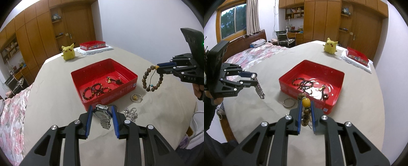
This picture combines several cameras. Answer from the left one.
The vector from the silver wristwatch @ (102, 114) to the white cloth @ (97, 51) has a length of 759 mm.
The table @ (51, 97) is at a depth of 362 mm.
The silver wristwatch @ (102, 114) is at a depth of 111 mm.
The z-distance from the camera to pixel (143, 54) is 1107 mm.
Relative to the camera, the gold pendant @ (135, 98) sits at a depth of 302 mm.
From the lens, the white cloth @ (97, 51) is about 748 mm away.
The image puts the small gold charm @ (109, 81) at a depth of 396 mm.
